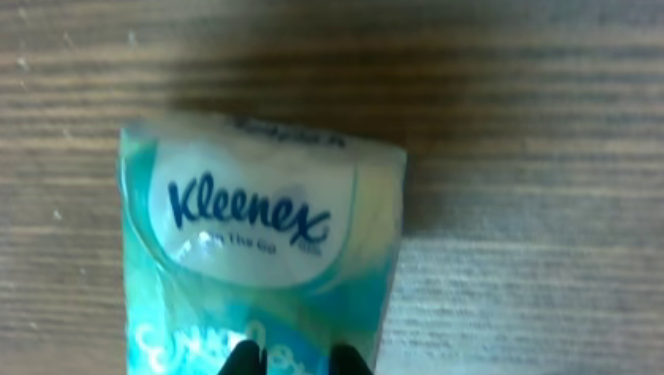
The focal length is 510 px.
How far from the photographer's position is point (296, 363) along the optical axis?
0.298ft

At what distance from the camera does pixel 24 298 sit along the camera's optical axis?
137 mm

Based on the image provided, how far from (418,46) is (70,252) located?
100 millimetres

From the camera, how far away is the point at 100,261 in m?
0.13

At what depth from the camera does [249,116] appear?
4.37 inches

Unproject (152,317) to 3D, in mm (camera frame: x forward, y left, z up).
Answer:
(95, 34, -24)

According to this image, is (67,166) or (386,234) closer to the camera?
(386,234)

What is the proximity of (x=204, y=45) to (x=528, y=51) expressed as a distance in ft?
0.21

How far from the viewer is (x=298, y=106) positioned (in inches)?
4.30

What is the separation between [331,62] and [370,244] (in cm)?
3.9

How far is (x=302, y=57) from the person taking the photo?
105 millimetres

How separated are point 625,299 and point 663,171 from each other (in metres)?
0.03

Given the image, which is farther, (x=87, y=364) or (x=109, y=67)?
(x=87, y=364)

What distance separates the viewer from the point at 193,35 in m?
0.11

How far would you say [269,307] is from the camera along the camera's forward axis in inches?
3.53

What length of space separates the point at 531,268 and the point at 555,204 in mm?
15

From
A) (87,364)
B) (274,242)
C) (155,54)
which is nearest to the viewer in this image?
(274,242)

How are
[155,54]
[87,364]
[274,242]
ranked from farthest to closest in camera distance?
[87,364] > [155,54] > [274,242]

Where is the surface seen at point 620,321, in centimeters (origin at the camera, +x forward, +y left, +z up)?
(11.6, -6.4, -3.0)

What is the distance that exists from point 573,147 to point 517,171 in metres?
0.01

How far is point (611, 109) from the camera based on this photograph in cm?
10.1

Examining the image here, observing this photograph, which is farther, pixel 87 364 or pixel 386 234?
pixel 87 364

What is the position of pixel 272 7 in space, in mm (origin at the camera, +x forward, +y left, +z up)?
(103, 12, 36)
